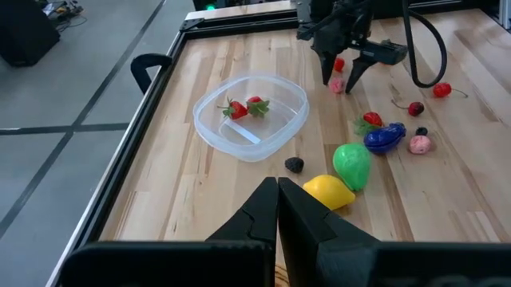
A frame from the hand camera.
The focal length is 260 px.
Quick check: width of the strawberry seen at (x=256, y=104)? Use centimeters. 3.7 cm.
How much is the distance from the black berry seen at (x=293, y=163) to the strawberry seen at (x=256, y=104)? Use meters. 0.147 m.
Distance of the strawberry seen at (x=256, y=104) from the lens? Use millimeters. 474 mm.
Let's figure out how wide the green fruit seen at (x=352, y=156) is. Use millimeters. 45 mm.
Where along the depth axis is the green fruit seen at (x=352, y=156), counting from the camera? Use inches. 13.0 in.
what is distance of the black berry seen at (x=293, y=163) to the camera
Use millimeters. 382 mm.
